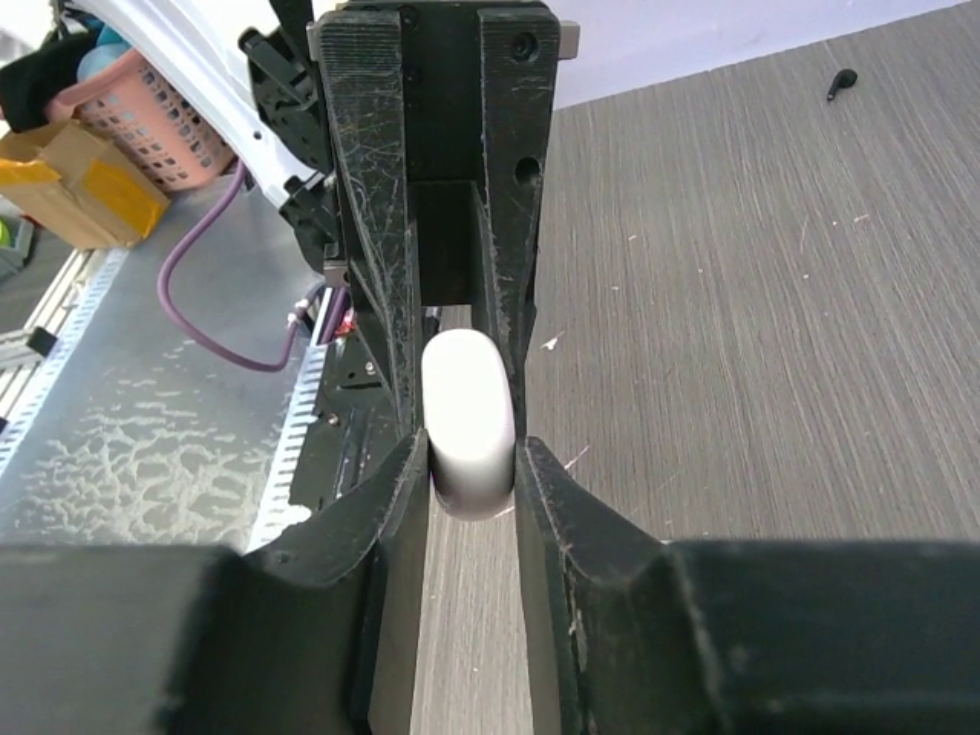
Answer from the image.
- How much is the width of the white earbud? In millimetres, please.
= 20
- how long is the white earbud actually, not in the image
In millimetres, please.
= 46
